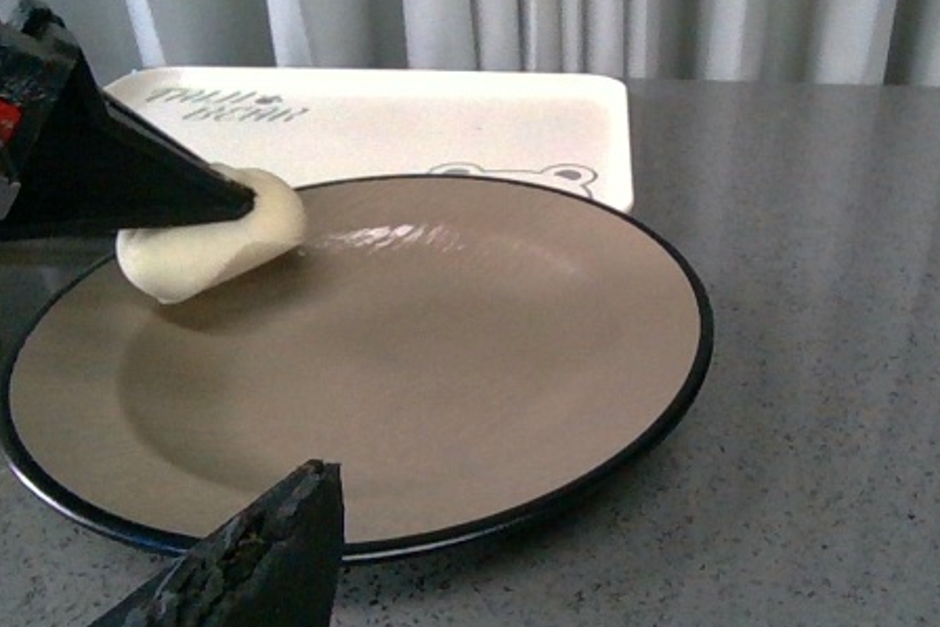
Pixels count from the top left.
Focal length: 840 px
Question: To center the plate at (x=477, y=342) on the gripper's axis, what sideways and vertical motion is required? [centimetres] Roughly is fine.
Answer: 6 centimetres left; 11 centimetres down

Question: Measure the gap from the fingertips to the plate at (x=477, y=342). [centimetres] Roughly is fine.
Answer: 23 centimetres

